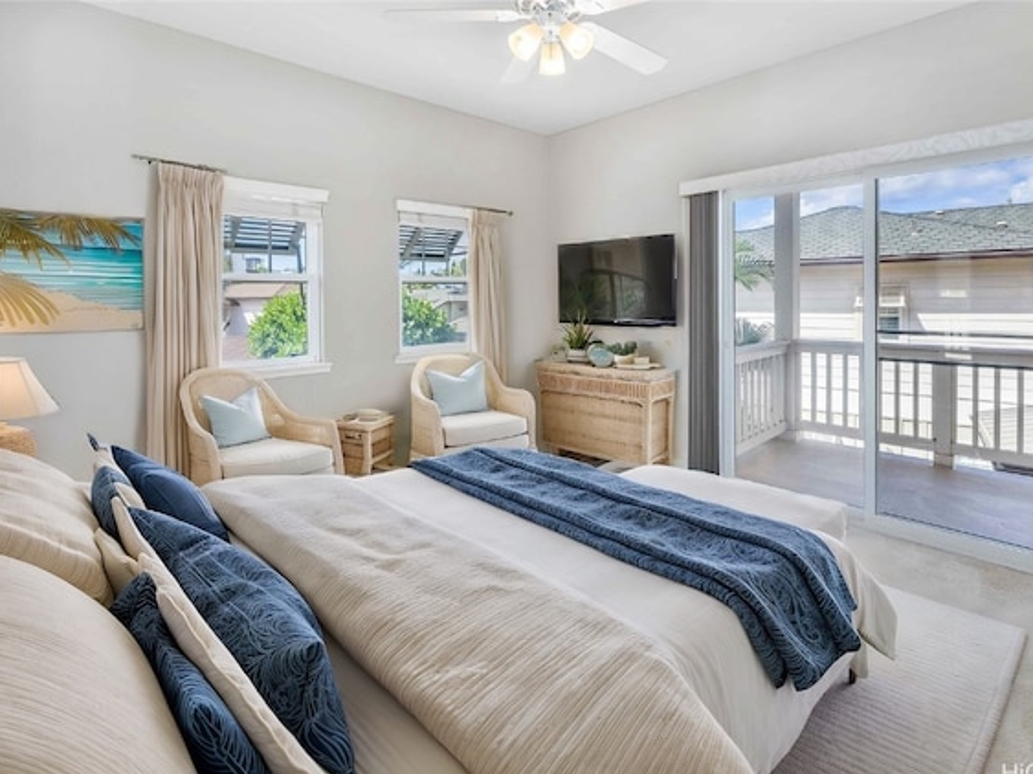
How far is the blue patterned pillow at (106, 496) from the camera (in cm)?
167.6
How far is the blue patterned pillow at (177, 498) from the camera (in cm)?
182.3
